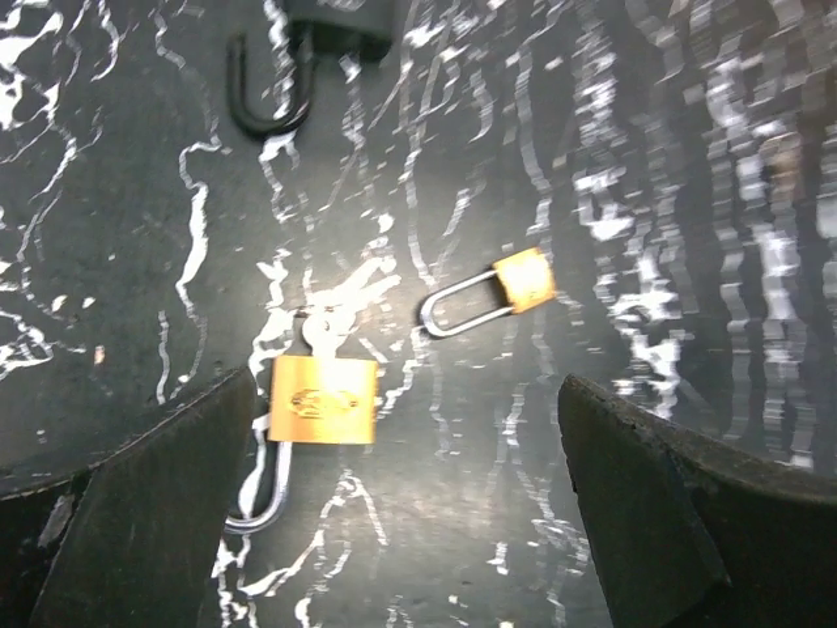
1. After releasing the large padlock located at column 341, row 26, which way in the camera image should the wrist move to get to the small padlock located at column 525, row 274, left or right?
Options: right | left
right
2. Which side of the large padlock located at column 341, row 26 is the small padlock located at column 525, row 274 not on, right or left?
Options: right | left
left
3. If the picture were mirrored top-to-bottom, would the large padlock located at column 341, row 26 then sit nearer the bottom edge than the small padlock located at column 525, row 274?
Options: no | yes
yes
